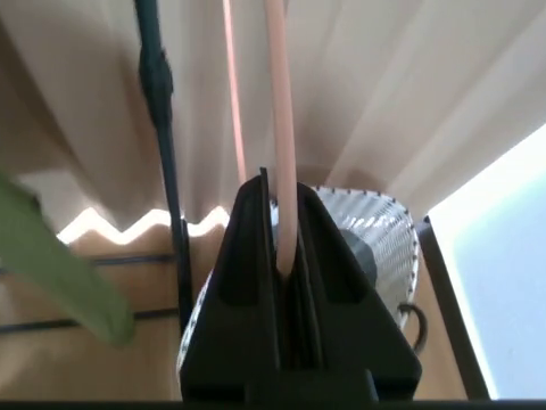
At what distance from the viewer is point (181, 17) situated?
529 mm

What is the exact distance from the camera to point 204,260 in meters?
1.069

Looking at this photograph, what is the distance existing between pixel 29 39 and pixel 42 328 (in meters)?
0.744

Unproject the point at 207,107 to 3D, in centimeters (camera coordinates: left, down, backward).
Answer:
(12.9, -19.2, -72.6)

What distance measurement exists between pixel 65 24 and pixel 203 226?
703mm

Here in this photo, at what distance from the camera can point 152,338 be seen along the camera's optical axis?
3.161ft

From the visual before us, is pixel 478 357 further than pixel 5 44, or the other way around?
pixel 478 357

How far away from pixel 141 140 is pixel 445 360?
3.465ft

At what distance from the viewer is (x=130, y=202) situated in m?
0.998

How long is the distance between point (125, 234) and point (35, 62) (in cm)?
59.4

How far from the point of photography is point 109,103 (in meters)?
0.632

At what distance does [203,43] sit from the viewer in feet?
1.904

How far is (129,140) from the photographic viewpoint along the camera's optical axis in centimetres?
74.7

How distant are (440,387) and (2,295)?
1.246 meters

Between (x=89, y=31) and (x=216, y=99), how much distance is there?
0.252 meters

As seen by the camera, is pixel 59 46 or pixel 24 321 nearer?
pixel 59 46

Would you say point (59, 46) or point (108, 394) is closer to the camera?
point (59, 46)

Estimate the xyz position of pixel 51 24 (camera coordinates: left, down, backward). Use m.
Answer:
(0.295, -0.241, -0.474)

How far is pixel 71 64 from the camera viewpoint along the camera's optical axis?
53.9cm

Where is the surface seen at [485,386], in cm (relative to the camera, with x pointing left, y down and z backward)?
(-58.0, 49.8, -104.4)

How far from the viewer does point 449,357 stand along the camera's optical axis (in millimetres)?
1139
